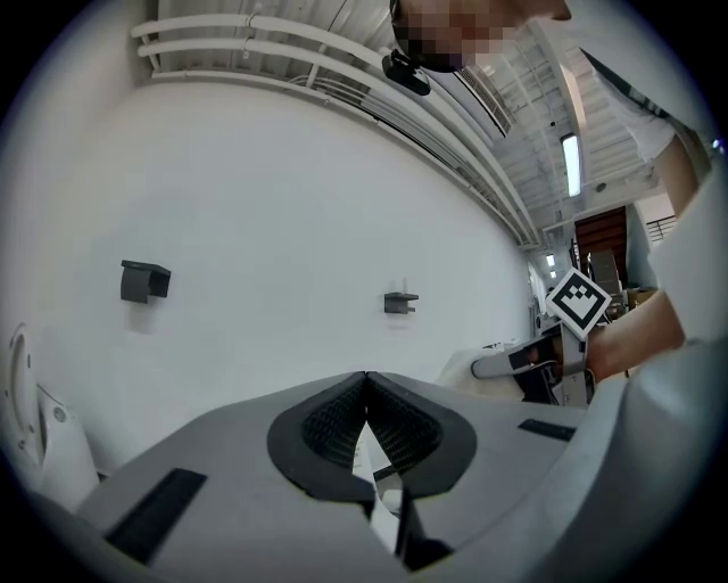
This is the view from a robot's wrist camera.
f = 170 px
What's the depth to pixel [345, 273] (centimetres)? 88.8 cm
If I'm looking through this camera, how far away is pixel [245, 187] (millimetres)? 675 mm
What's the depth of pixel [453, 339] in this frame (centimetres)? 130.4 cm
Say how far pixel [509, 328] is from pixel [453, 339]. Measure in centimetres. 176.8 cm
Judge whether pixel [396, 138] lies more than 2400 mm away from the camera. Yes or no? no
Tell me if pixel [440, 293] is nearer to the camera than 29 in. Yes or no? no
